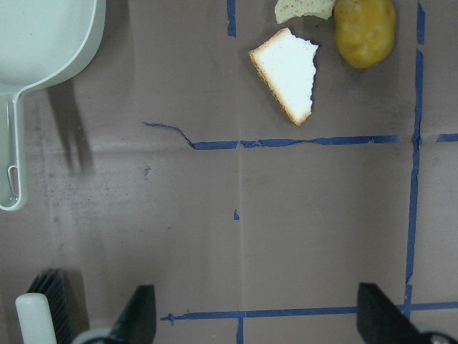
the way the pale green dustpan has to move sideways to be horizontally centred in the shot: right.
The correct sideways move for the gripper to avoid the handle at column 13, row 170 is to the right.
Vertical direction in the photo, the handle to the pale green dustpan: up.
